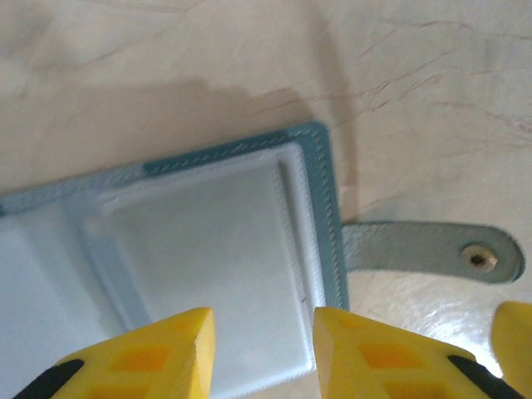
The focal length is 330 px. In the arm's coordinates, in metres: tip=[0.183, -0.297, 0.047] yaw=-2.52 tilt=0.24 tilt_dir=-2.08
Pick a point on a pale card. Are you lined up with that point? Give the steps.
Pale card: at (208, 258)
Going straight down, the gripper lands at: (249, 280)
Error right in the picture ≈ -0.013 m
Error up in the picture ≈ 0.011 m
Picture right, in the arm's axes = (cos(yaw), sin(yaw)) = (cos(-2.52), sin(-2.52)) = (-0.813, -0.582)
Picture up, in the arm's axes = (-sin(yaw), cos(yaw)) = (0.582, -0.813)
Move = error right × picture right + error up × picture up = -0.013 × (-0.813, -0.582) + 0.011 × (0.582, -0.813) = (0.017, -0.001) m
Target = tip + move = (0.183, -0.297) + (0.017, -0.001) = (0.200, -0.298) m
Length of the move = √(0.017² + (-0.001)²) = 0.017 m
Lined up (within 0.02 m)? 0.017 < 0.02, so yes
